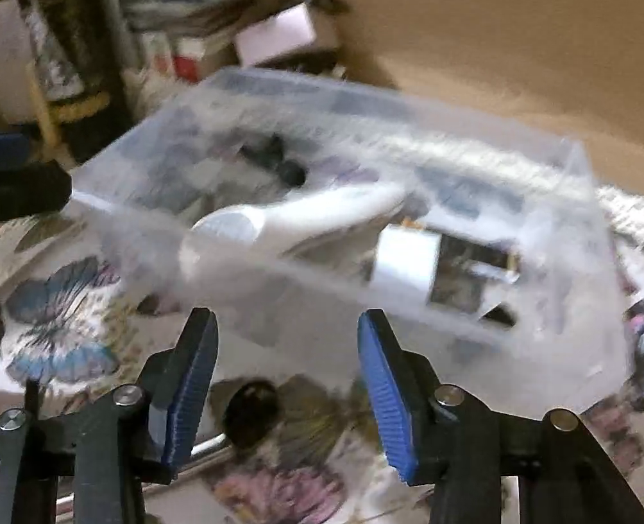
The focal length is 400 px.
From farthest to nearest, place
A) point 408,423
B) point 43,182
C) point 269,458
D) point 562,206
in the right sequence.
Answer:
point 562,206 > point 269,458 > point 43,182 > point 408,423

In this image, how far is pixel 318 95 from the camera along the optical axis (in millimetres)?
258

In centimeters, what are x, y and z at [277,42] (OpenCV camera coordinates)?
(-3.4, -17.9, 28.8)

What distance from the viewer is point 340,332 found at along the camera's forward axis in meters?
0.15

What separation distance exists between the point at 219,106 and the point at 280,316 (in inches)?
7.20

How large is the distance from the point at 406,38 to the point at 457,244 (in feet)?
0.69

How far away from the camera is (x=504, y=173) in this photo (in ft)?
0.96

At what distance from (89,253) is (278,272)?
16.4 cm

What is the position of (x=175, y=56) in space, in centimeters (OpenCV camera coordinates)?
(-12.4, -17.5, 29.1)

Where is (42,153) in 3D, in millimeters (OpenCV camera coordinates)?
(-293, -109, 329)

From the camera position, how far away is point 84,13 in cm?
22.4

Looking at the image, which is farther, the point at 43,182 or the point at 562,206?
the point at 562,206

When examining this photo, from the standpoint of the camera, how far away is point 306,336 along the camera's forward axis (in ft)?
0.56

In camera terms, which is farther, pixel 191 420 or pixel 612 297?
pixel 612 297

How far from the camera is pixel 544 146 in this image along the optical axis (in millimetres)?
215

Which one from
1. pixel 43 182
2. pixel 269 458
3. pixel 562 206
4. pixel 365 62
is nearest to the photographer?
pixel 43 182

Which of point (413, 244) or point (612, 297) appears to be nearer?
point (612, 297)

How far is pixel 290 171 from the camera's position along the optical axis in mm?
270

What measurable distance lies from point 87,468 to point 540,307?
233 millimetres

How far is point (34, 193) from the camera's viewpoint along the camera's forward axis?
4.31 inches

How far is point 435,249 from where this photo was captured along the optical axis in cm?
18.9

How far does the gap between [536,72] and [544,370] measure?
28.8 centimetres

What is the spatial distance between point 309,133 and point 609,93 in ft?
0.93
